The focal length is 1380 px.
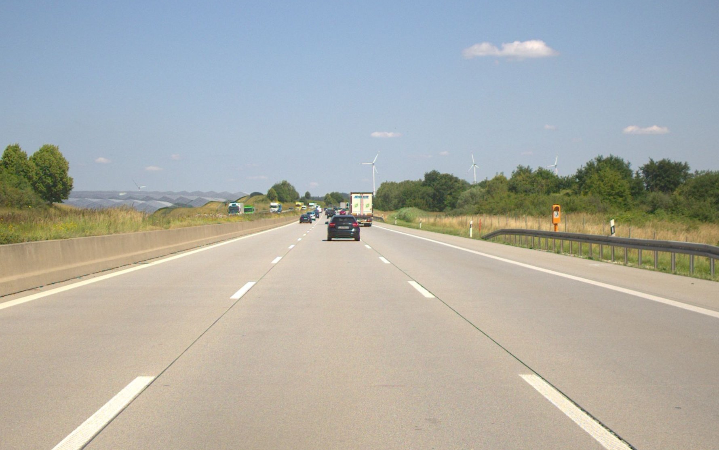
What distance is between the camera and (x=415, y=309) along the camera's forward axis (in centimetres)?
2134

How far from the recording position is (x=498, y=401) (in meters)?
11.1

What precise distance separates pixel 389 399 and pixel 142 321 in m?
8.28

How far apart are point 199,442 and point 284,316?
10704mm

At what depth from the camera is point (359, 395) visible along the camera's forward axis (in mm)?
11388

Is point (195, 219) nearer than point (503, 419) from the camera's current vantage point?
No

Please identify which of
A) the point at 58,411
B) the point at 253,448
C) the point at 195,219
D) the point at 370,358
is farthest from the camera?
the point at 195,219

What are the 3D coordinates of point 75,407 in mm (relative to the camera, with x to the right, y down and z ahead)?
(-2181, 1391, 10605)

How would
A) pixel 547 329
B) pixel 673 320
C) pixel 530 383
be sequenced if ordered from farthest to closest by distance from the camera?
pixel 673 320 > pixel 547 329 > pixel 530 383

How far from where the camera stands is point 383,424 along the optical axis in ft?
32.6

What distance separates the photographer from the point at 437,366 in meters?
13.5

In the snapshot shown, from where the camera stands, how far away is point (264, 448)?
8.80 metres

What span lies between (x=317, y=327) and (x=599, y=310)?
5.47 meters

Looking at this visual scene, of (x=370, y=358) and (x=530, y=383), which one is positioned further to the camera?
(x=370, y=358)

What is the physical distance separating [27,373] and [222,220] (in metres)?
59.3

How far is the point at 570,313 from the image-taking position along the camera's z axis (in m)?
20.4

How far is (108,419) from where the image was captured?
1002 centimetres

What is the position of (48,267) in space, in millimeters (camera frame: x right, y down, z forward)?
(-6328, 862, 28134)

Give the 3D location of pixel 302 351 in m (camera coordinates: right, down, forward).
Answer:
(-0.61, 1.35, 14.93)

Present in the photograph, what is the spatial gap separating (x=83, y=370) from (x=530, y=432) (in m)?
5.26

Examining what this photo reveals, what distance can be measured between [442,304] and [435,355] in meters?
7.91

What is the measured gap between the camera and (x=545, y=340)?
16.4 metres

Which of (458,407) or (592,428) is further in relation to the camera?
(458,407)
